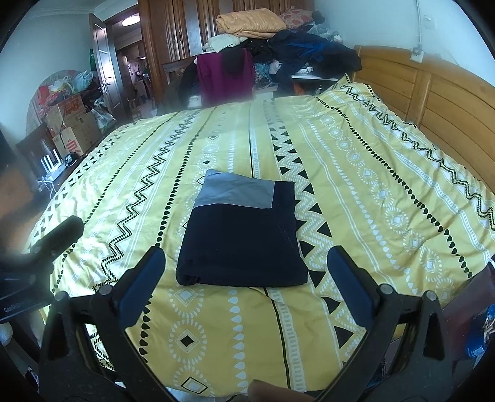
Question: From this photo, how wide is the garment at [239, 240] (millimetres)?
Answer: ~232 millimetres.

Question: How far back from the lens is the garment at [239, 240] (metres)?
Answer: ~0.366 metres.

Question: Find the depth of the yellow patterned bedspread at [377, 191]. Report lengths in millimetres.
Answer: ~454 millimetres.

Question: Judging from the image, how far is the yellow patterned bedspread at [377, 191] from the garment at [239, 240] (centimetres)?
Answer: ~41.6 centimetres.

